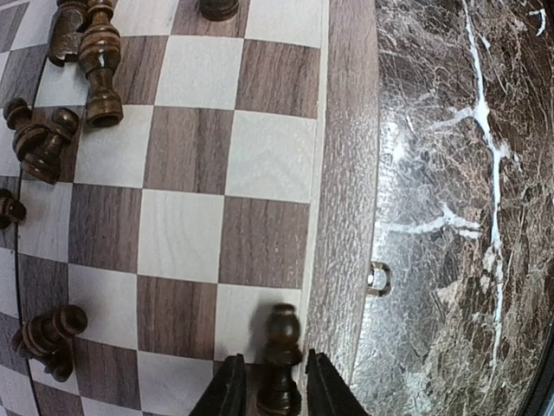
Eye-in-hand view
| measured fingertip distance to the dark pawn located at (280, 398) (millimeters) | 12 |
